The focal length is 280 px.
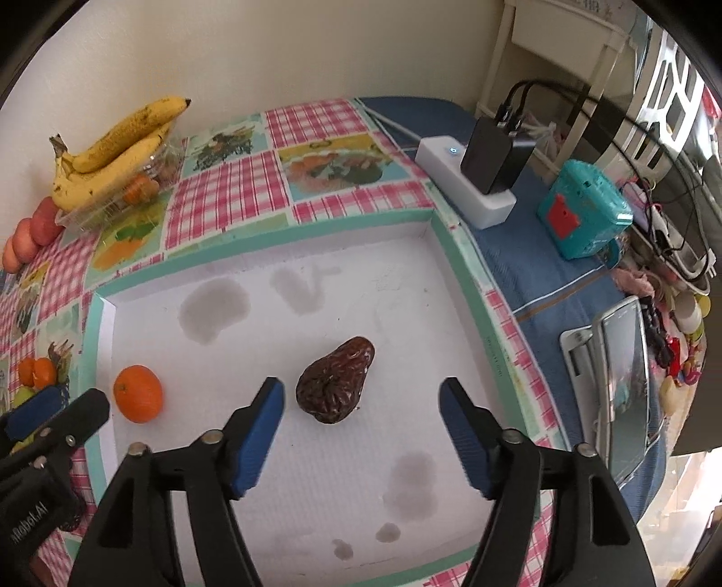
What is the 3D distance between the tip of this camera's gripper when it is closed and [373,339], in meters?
0.055

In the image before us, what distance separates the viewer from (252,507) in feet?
0.431

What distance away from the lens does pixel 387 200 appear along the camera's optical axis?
9.04 inches

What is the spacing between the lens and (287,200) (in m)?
0.225

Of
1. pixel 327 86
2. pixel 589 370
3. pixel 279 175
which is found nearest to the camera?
pixel 589 370

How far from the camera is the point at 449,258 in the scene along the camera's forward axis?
7.50 inches

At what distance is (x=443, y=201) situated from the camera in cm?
23.4

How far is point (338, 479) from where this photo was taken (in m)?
0.143

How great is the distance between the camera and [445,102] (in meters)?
0.376

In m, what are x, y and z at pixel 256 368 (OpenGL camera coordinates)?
(-0.067, -0.038, -0.169)

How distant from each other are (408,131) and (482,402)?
1.012ft

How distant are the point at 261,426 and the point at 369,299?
0.410ft

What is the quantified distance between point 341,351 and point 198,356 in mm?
104

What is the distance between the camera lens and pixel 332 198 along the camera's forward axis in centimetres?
22.7

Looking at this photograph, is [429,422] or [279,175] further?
[279,175]

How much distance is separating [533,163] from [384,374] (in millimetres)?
405

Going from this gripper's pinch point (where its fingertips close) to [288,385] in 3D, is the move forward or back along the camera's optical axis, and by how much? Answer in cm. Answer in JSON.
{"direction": "forward", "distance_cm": 3.6}

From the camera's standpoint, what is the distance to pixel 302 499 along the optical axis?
0.448ft

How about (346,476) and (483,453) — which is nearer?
(483,453)

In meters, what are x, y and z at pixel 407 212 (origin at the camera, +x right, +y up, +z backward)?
(0.035, 0.072, -0.192)

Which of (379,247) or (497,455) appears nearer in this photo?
(497,455)

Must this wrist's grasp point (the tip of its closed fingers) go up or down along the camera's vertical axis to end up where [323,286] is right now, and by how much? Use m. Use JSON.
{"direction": "up", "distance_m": 0.053}

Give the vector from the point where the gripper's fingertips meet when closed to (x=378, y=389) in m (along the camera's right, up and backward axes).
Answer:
(0.011, -0.013, -0.038)

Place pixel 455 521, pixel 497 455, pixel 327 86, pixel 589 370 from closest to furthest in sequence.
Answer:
pixel 497 455, pixel 455 521, pixel 589 370, pixel 327 86

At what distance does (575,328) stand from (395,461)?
19.6 cm

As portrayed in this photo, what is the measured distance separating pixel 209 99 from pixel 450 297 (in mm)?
420

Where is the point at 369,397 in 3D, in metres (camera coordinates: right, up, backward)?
(0.006, -0.053, -0.165)
